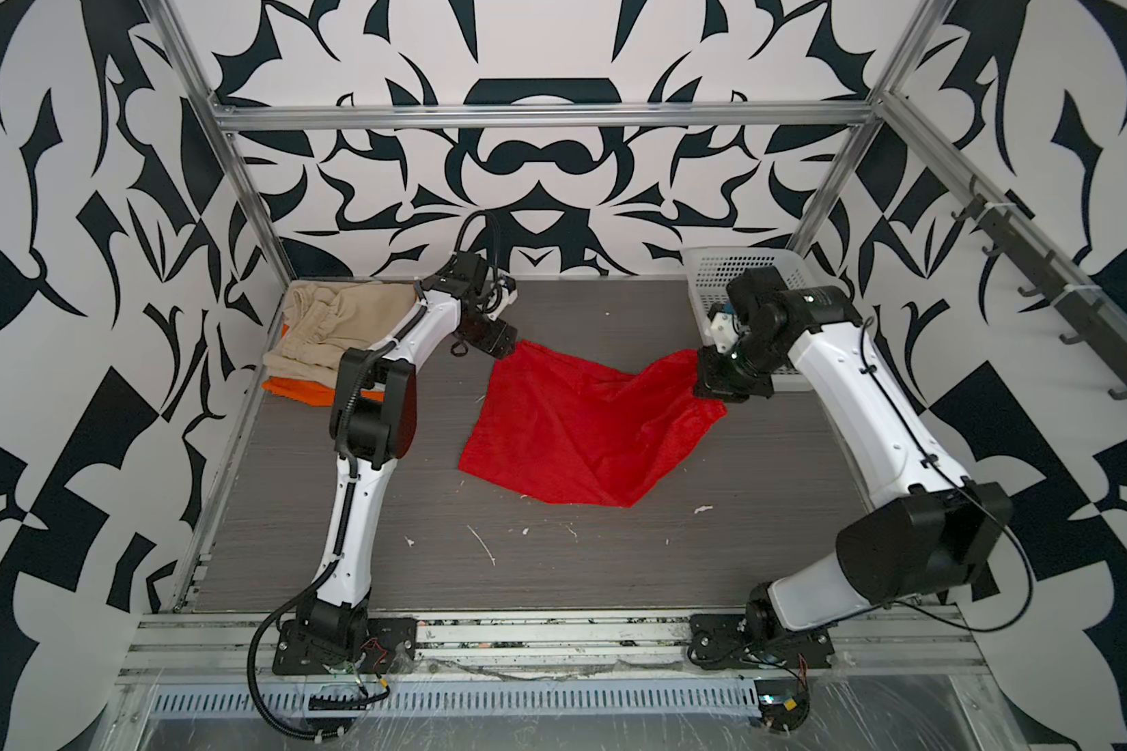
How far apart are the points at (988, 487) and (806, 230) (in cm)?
85.2
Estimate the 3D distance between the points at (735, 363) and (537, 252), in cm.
65.3
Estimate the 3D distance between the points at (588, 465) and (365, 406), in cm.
44.0
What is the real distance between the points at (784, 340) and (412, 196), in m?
0.815
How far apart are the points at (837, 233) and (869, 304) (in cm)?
19.4
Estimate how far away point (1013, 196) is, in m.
0.705
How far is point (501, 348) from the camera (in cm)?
96.2
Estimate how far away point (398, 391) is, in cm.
66.2
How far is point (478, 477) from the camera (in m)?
0.921
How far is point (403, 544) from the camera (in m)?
0.852
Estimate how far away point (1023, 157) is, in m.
0.712
